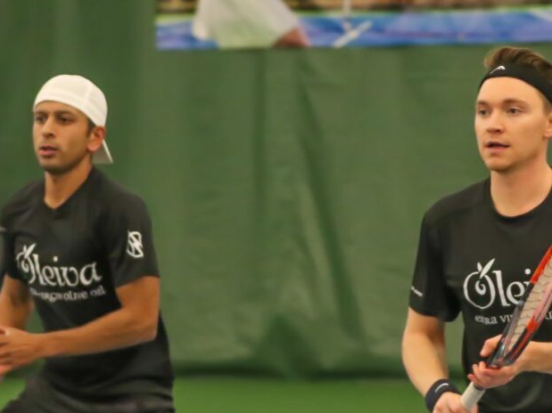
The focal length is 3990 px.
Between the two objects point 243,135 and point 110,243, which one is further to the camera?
point 243,135

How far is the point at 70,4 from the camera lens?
22.2 metres

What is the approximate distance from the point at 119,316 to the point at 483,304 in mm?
1519

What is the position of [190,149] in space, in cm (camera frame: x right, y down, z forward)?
(-47, -31, 2188)

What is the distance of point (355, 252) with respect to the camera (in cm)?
2148

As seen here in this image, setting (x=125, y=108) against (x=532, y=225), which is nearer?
(x=532, y=225)

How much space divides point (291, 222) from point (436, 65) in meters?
1.27

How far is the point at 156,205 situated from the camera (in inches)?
864

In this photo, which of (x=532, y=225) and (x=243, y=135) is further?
(x=243, y=135)

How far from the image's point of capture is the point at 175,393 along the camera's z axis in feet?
68.5

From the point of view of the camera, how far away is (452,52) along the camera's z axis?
21024mm

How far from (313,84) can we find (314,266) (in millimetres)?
992

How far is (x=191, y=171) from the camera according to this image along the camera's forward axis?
2188 cm

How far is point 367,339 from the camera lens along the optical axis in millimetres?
21516

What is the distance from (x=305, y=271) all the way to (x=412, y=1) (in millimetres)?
1643

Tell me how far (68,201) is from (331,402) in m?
10.4

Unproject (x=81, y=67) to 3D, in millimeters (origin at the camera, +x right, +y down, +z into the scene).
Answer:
(-1079, -775, 22193)

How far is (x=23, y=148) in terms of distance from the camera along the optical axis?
73.2 ft

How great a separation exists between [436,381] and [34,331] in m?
14.0

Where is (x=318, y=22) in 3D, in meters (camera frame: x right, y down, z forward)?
(0.23, -0.98, 21.37)

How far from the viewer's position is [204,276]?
21.9 m
